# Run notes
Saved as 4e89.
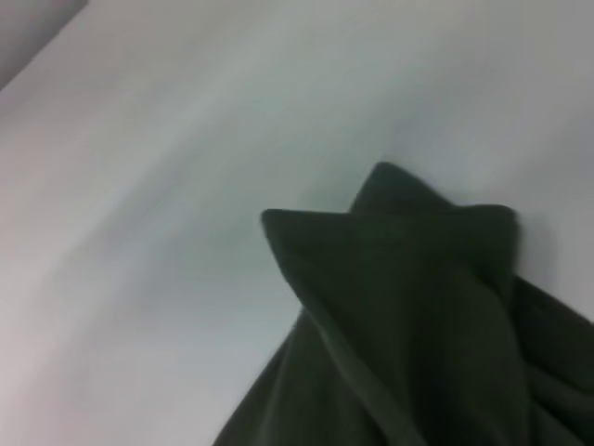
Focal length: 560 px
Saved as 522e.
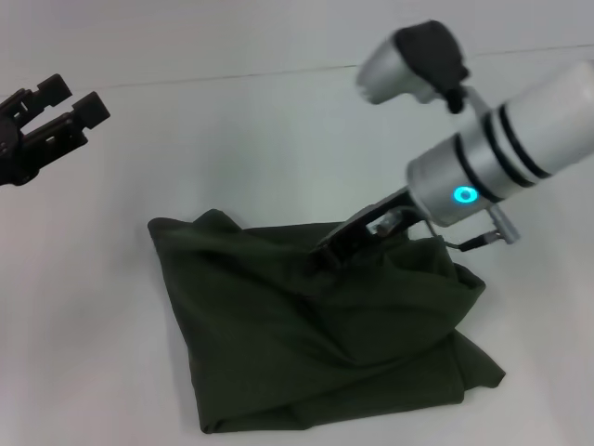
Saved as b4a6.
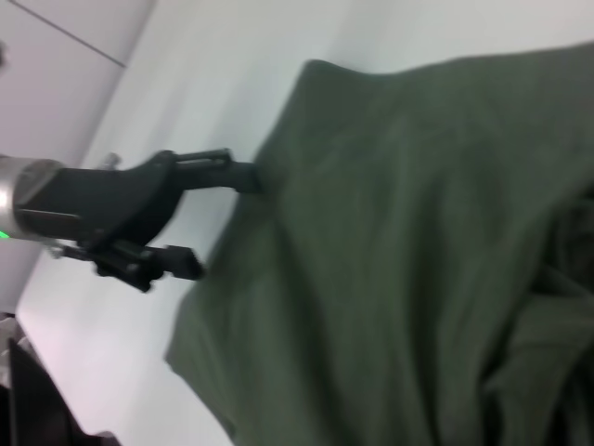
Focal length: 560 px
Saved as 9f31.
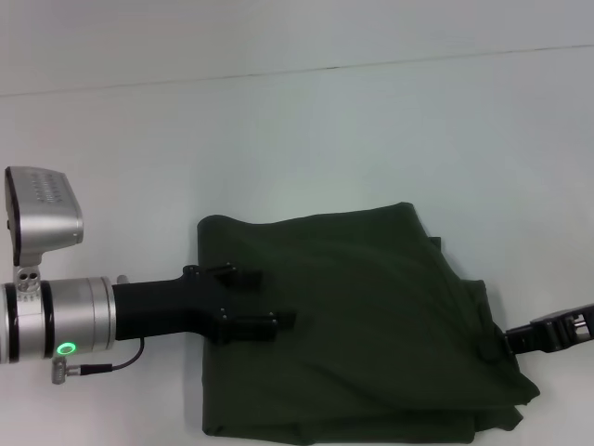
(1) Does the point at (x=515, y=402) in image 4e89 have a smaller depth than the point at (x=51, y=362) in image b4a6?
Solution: yes
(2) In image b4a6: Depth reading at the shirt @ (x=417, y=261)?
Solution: 27.2 centimeters
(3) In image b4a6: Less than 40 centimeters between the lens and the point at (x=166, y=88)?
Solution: no
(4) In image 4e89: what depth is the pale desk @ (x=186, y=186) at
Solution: 43.4 centimeters
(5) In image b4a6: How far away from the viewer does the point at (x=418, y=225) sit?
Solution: 28.4 centimeters
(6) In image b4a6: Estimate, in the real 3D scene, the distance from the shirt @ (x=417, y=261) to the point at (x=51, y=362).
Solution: 52.2 centimeters
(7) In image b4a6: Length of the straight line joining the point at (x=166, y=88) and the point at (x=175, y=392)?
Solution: 40.2 centimeters
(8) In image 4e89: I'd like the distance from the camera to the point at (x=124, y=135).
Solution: 50.4 centimeters
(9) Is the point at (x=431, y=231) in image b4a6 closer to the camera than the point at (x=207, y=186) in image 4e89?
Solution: yes
